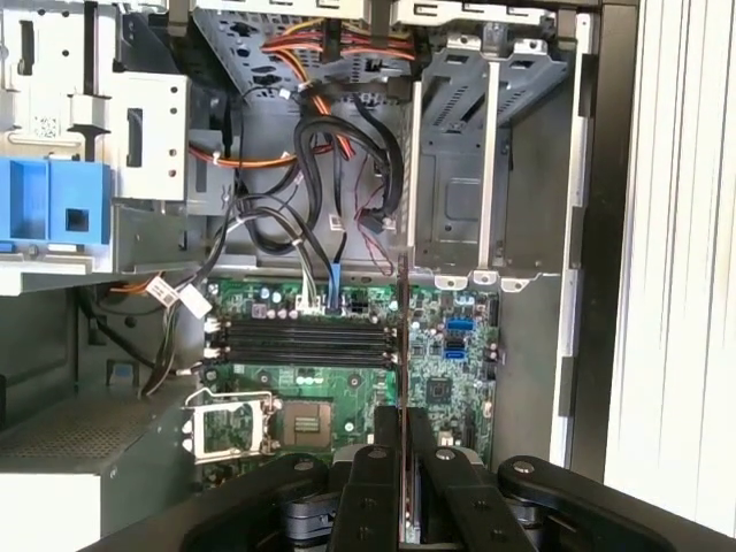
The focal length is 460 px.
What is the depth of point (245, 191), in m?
0.36
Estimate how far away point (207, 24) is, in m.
0.24
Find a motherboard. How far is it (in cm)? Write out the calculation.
Position in the image: (328, 361)
Edge pixels: (202, 381), (493, 381)
Size in pixels = 493 - 202 = 291 px
True size ≈ 24.3 cm
Distance = focal length × true size / size in pixels = 460 × 24.3 / 291 = 38.4 cm
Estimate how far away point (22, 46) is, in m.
0.21
